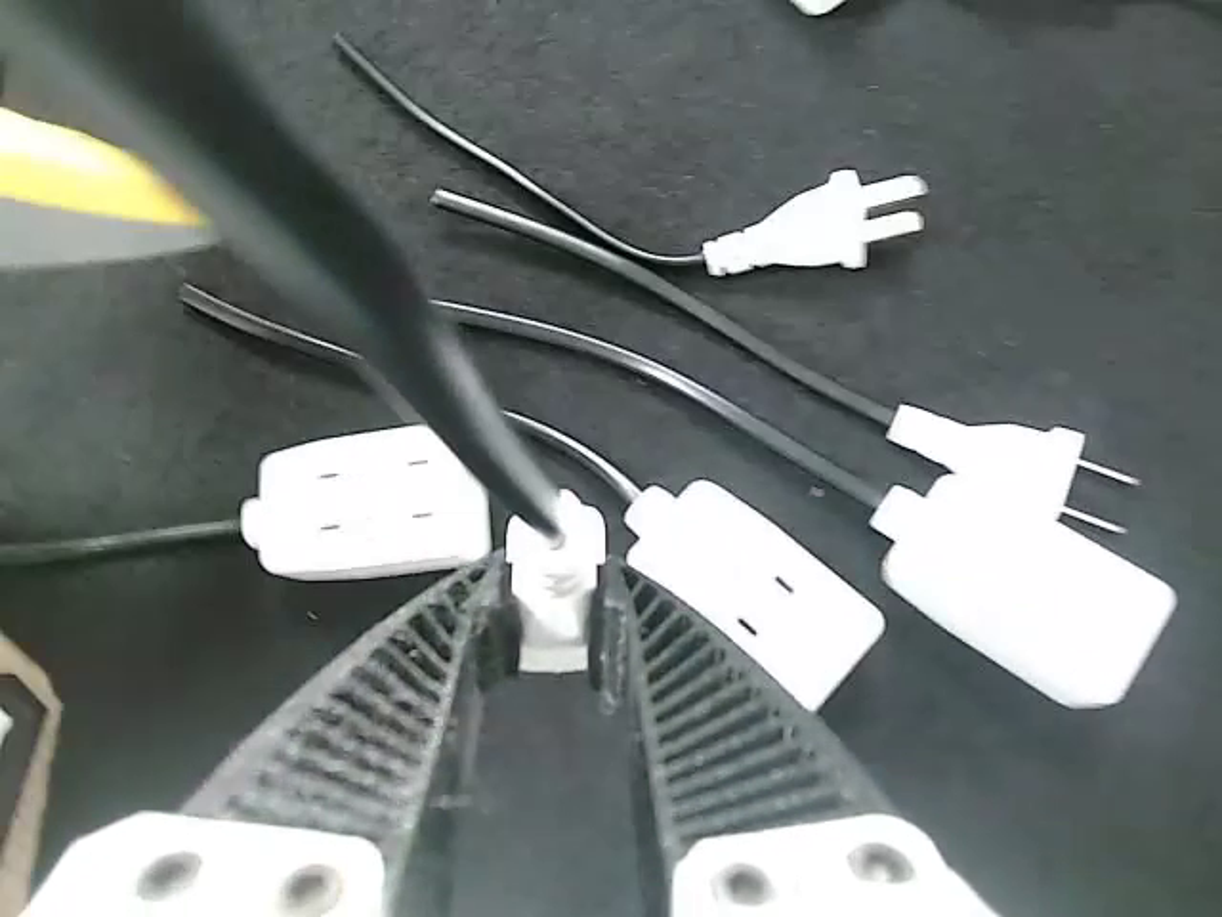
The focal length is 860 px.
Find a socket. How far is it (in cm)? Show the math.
Position in the image: (758, 583)
Opposite edges: (642, 496), (852, 665)
Size in the image = sqrt((852 - 642)**2 + (665 - 496)**2) = 270 px
Actual size ~ 5.5 cm
Depth = focal length * actual size / size in the image = 860 * 5.5 / 270 = 17.5 cm
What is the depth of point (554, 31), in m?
0.24
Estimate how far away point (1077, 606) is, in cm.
17.5
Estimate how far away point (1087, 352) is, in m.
0.21
